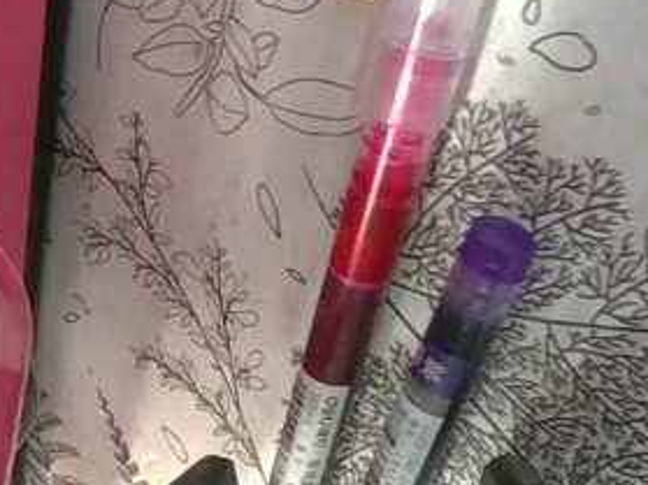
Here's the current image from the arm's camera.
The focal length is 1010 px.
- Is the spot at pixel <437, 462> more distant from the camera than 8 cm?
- yes
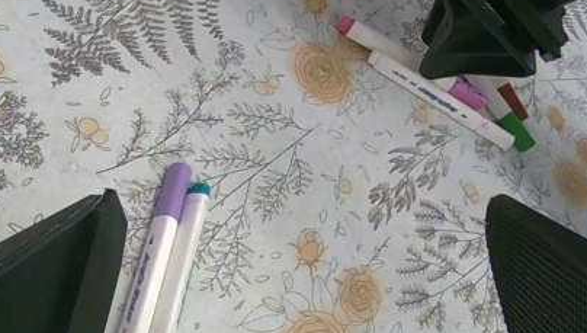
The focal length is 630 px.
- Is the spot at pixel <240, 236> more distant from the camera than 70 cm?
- no
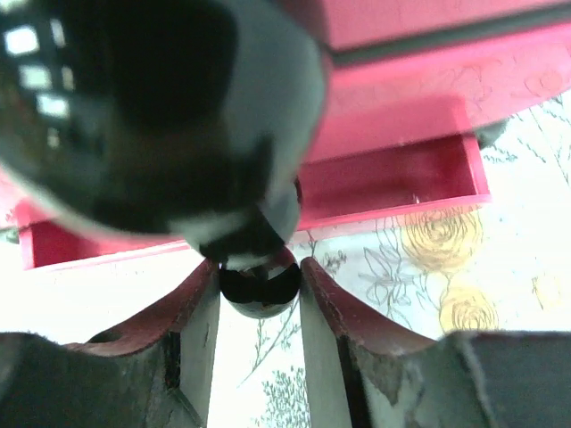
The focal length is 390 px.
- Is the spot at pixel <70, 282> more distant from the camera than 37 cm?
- no
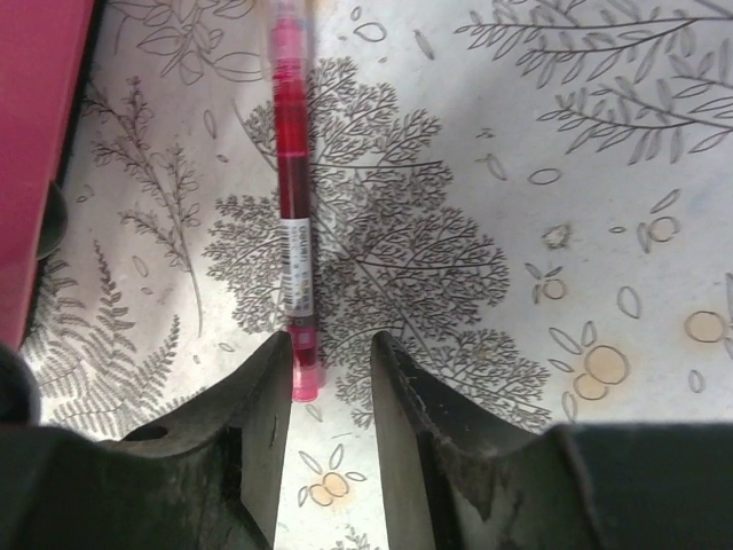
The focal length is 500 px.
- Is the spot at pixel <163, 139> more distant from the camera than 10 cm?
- yes
